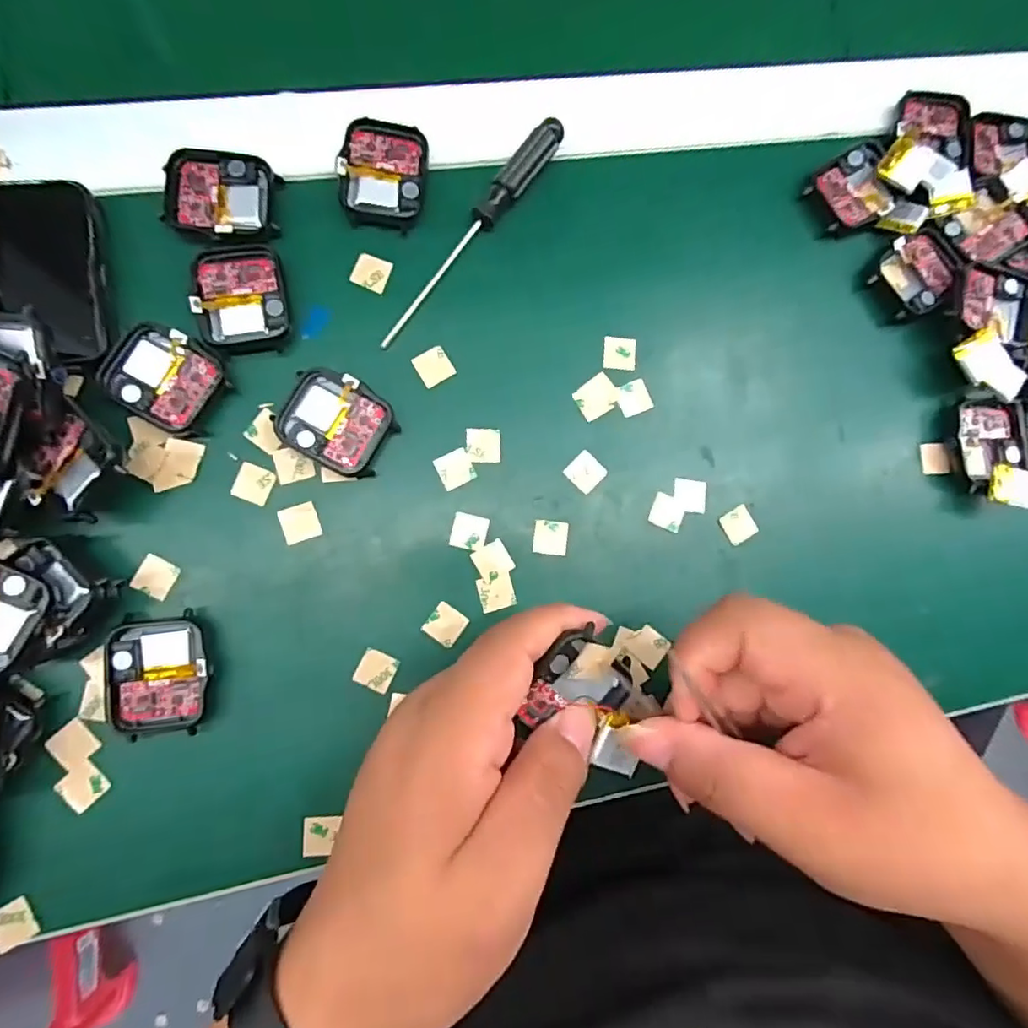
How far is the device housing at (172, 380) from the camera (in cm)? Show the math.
Edges: (120, 341), (203, 413)
Real size across the view ~ 4.6 cm
Size in the image = sqrt((203 - 120)**2 + (413 - 341)**2) = 110 px
Focal length ~ 570 px
Depth = focal length * real size / size in the image = 570 * 4.6 / 110 = 23.8 cm
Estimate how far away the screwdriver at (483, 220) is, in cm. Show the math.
Edges: (563, 125), (379, 347)
Real size across the view ~ 13.2 cm
Size in the image = sqrt((563 - 379)**2 + (347 - 125)**2) = 288 px
Depth = focal length * real size / size in the image = 570 * 13.2 / 288 = 26.1 cm
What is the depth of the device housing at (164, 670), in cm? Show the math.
Edges: (155, 620), (155, 733)
Real size across the view ~ 4.5 cm
Size in the image = 733 - 620 = 113 px
Depth = focal length * real size / size in the image = 570 * 4.5 / 113 = 22.7 cm
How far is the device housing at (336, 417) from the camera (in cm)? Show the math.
Edges: (299, 375), (396, 431)
Real size across the view ~ 4.8 cm
Size in the image = sqrt((396 - 299)**2 + (431 - 375)**2) = 112 px
Depth = focal length * real size / size in the image = 570 * 4.8 / 112 = 24.4 cm
